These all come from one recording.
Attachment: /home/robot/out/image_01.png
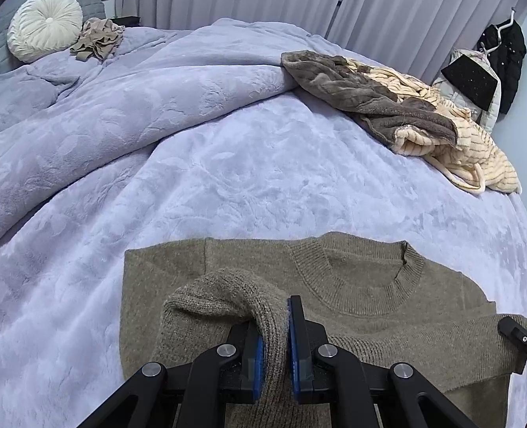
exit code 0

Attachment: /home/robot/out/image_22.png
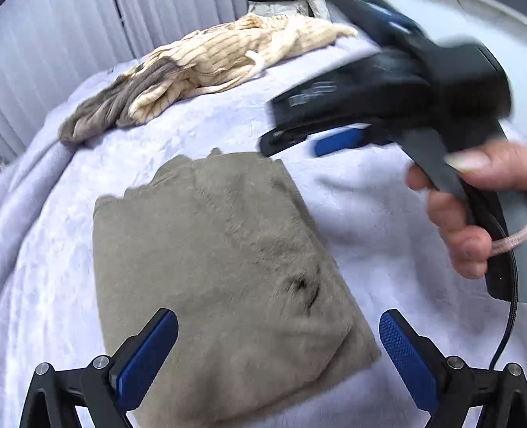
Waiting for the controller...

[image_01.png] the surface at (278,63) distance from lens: 0.441m
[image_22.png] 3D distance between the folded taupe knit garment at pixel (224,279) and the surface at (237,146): 0.190m
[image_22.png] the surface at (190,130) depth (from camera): 0.349m
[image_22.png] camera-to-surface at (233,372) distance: 0.150m
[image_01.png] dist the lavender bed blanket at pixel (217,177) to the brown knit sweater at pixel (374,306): 0.223m
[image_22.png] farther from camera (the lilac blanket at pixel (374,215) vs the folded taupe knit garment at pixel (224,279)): the lilac blanket
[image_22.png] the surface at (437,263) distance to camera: 0.183m
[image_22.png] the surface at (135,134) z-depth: 0.414m
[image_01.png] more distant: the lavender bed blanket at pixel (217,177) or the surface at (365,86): the surface at (365,86)
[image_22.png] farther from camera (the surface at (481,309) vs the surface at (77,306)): the surface at (77,306)
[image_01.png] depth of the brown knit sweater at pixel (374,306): 0.218m
